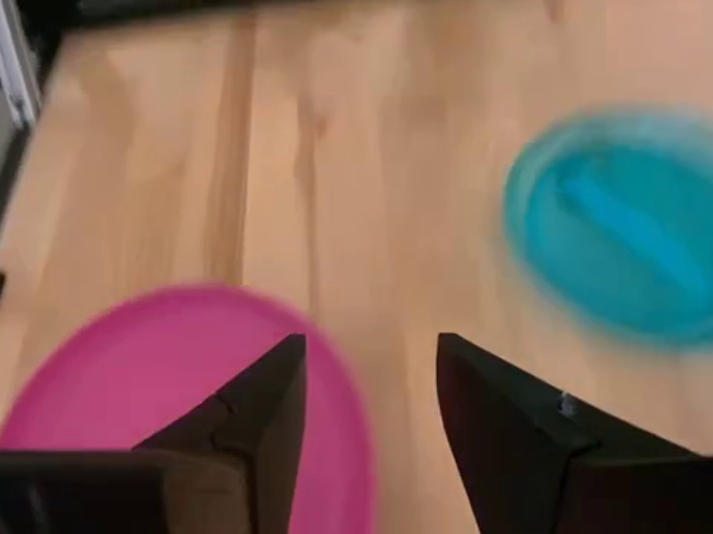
Q1. Is the spot at pixel (61, 303) out past 40 cm from the camera? Answer in JSON.
A1. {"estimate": false}

Q2. What is the distance between the camera and the spot at pixel (510, 220)? Give it in centimetres. Answer in JSON.
A2. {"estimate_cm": 28.6}

Q3. Distance from the spot at pixel (317, 200) to the spot at pixel (360, 94)? Give it in centimetres. Answer in JSON.
A3. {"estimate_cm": 9.6}

Q4. Which one is closer up, the spot at pixel (437, 248) or the spot at pixel (360, 94)? Answer in JSON.
A4. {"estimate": "spot at pixel (437, 248)"}

